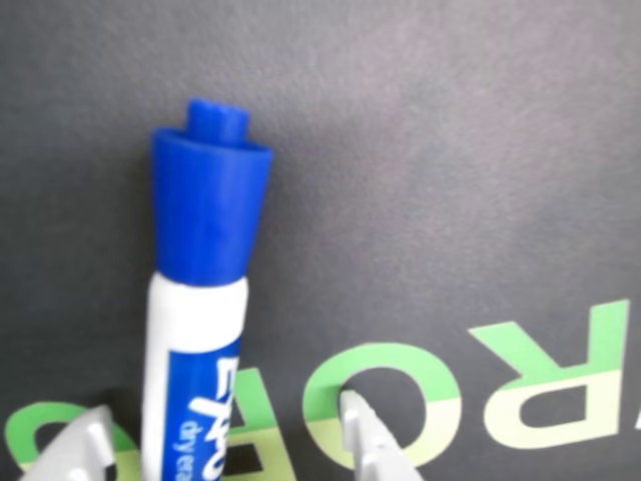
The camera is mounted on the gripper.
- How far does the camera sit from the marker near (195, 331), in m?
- roughly 0.058 meters
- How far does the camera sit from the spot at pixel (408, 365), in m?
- roughly 0.080 meters
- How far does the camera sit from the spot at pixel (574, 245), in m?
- roughly 0.069 meters
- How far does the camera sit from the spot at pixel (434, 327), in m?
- roughly 0.077 meters
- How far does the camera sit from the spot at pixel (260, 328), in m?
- roughly 0.077 meters
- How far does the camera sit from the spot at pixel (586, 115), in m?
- roughly 0.060 meters
